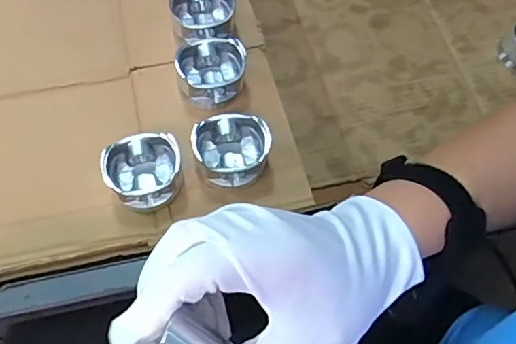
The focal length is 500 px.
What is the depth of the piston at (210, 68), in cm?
55.8
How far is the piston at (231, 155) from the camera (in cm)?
51.2
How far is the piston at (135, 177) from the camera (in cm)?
50.8
